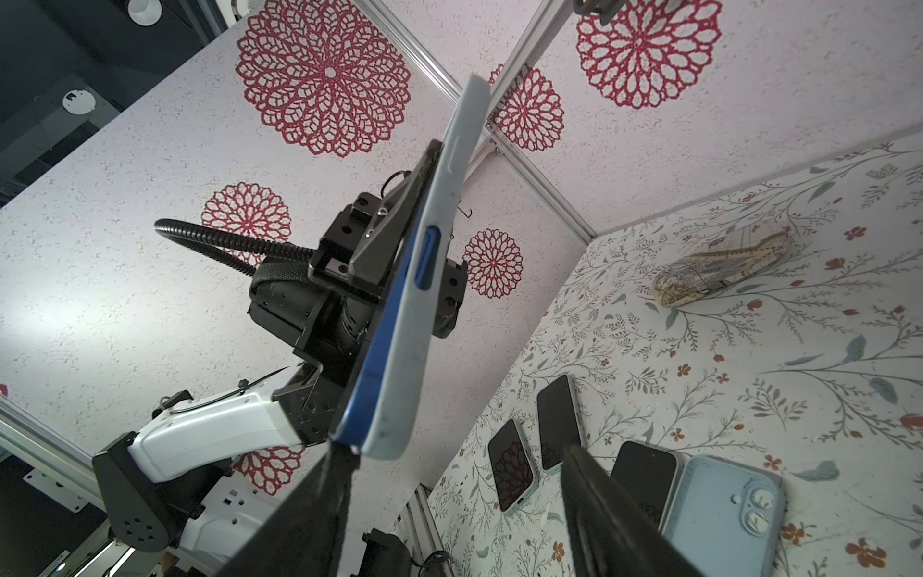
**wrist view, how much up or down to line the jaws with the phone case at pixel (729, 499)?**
Estimate: 7.7 inches down.

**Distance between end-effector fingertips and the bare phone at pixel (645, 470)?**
13.6 inches away.

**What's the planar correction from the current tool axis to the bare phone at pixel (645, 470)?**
It's 7.9 inches right and 9.2 inches down.

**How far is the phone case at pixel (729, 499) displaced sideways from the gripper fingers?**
About 9.2 inches right.

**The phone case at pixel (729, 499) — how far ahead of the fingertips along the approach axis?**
4.1 inches in the pointing direction.

